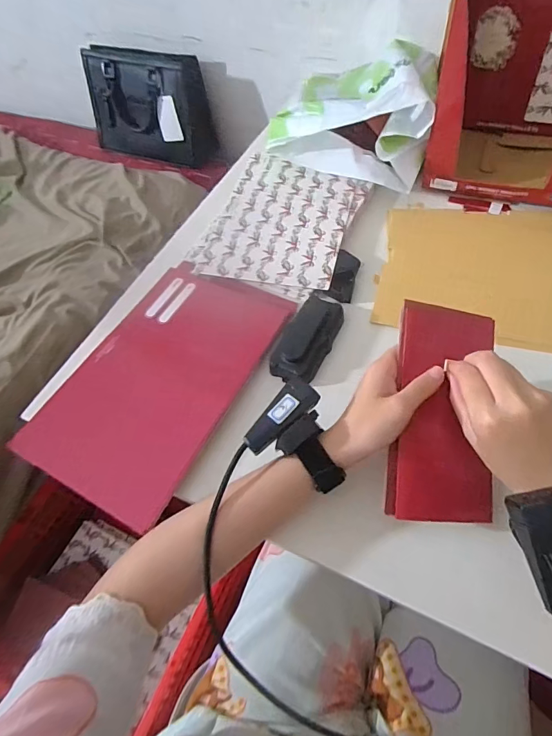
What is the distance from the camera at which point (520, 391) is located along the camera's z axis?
0.27 meters

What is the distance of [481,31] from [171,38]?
605mm

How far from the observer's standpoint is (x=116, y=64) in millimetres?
811

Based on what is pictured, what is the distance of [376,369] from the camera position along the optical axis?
1.099 feet

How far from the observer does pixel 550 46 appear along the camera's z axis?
510 millimetres

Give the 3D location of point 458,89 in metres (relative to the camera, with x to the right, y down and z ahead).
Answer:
(0.218, -0.334, 0.447)

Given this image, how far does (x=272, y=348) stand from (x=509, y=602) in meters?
0.31

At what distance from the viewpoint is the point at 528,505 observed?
24.3 centimetres

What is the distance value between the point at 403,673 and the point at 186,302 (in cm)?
45.0

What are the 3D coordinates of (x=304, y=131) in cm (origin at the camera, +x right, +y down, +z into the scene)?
(4.0, -32.9, 53.6)

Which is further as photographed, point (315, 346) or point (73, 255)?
point (73, 255)

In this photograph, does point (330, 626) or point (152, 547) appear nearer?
point (152, 547)

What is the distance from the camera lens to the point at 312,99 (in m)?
0.60

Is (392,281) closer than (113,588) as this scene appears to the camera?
No

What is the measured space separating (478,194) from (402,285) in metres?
0.20

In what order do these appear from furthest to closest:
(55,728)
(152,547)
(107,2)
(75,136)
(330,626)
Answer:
(75,136)
(107,2)
(330,626)
(152,547)
(55,728)

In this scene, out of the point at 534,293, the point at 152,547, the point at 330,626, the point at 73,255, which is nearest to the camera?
the point at 152,547

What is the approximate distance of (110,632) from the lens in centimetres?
29.9

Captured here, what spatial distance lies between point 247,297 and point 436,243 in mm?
264

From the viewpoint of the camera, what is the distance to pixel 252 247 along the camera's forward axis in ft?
1.73

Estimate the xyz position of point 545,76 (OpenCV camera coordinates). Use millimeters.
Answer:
(392, -425, 532)

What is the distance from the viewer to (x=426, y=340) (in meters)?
0.35

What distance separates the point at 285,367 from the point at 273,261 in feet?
0.51
